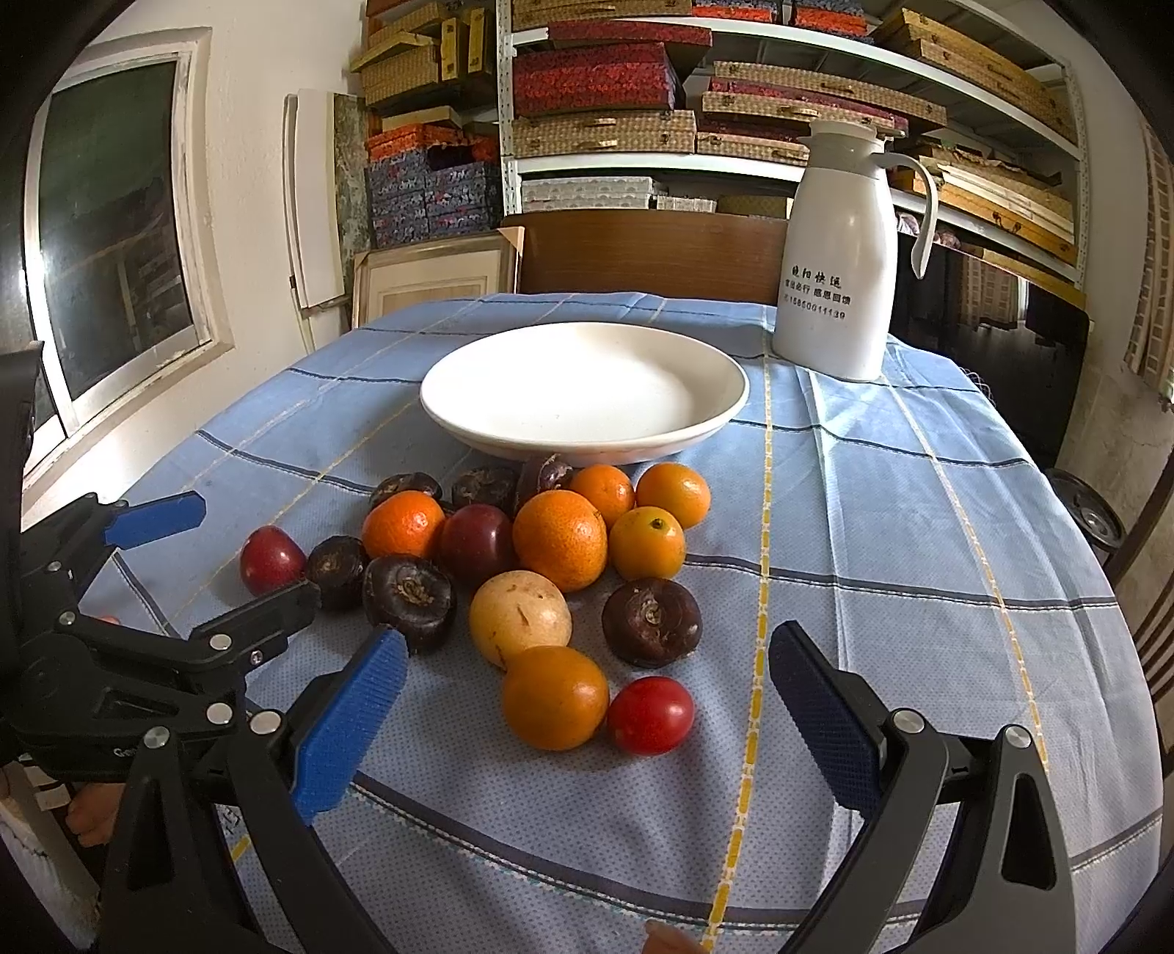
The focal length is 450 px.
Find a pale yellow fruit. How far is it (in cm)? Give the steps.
Location: (519, 610)
Edge pixels: (471, 633), (563, 598)
Size in pixels = √((563 − 471)² + (633 − 598)²) = 98 px
Real size ≈ 4.0 cm
Distance = focal length × real size ÷ size in pixels = 450 × 4.0 ÷ 98 = 18.4 cm
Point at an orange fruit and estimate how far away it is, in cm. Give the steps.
Location: (560, 531)
Edge pixels: (519, 511), (605, 565)
Size in pixels = √((605 − 519)² + (565 − 511)²) = 102 px
Real size ≈ 4.5 cm
Distance = focal length × real size ÷ size in pixels = 450 × 4.5 ÷ 102 = 19.9 cm
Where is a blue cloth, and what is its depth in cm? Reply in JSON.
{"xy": [923, 551], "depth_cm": 21.9}
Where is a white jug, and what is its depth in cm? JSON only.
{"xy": [837, 282], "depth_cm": 37.8}
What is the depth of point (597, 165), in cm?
103.5
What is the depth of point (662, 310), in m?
0.628
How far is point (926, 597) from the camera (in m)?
0.192
